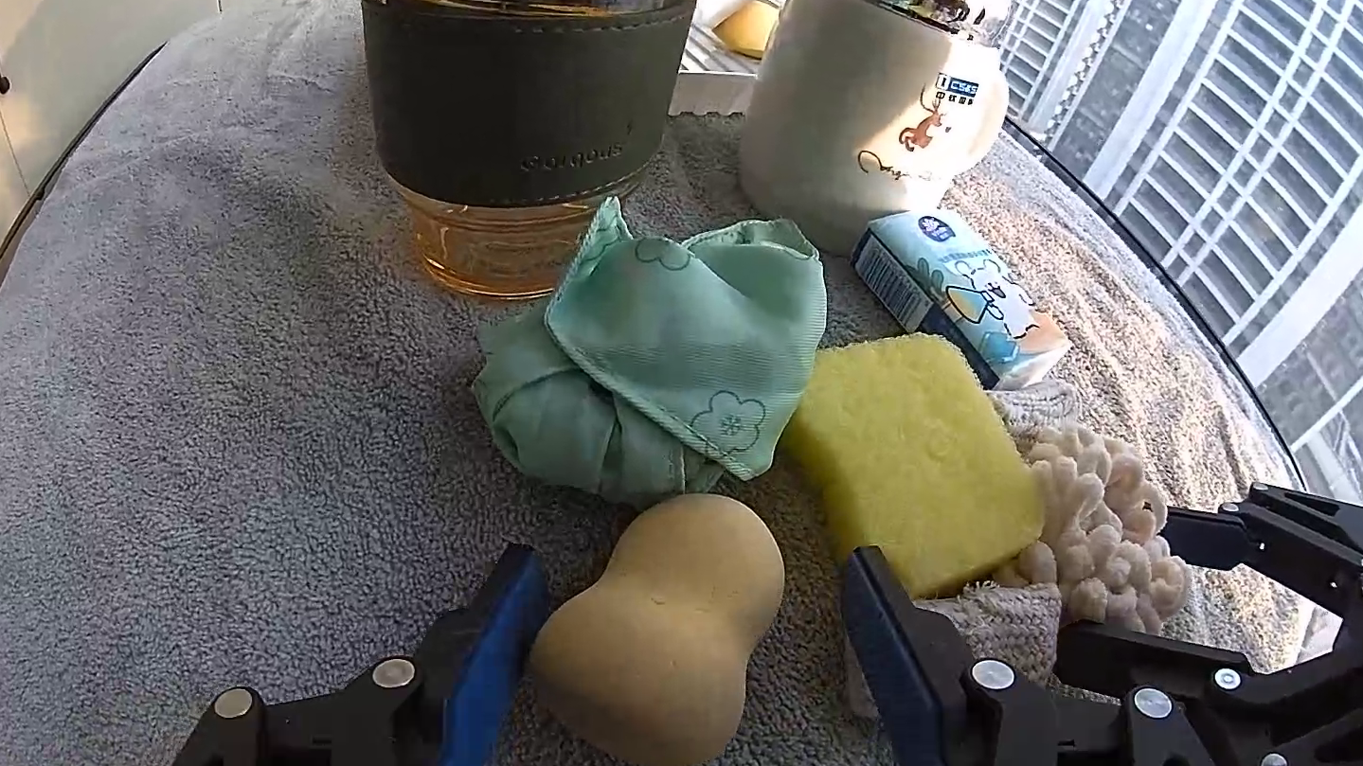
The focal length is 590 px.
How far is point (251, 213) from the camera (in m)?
0.173
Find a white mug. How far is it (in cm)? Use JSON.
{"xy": [882, 92], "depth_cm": 16.4}
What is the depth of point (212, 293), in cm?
14.8
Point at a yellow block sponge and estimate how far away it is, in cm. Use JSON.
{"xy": [919, 472], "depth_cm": 12.9}
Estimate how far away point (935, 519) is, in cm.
12.4
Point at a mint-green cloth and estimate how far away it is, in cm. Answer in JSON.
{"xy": [666, 362], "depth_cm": 10.7}
